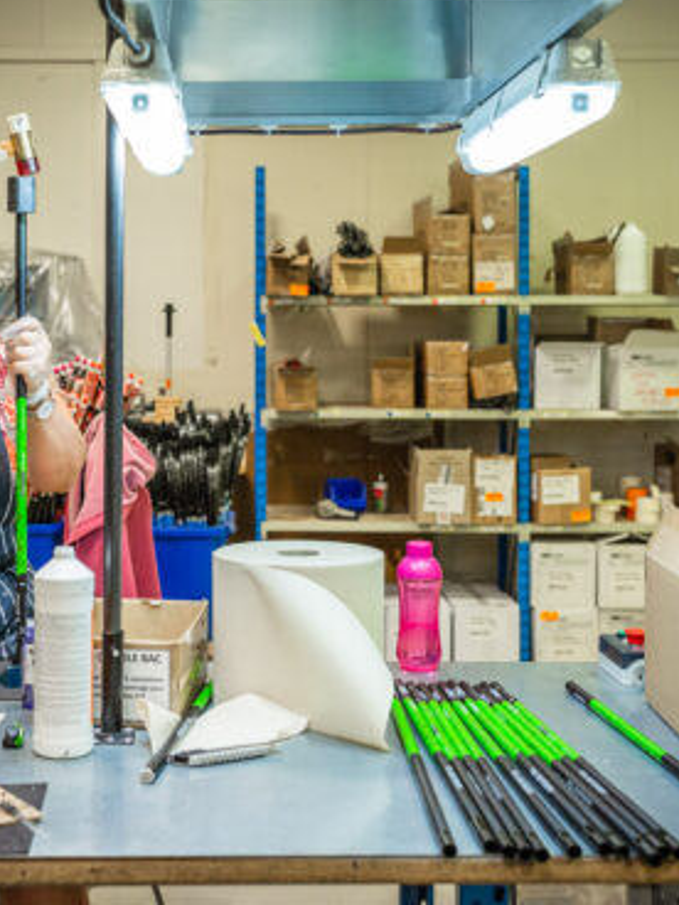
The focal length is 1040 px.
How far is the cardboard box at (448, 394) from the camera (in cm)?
404.7
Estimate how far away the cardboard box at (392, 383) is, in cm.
407.0
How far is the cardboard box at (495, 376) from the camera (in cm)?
397.9
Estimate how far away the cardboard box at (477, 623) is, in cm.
400.4
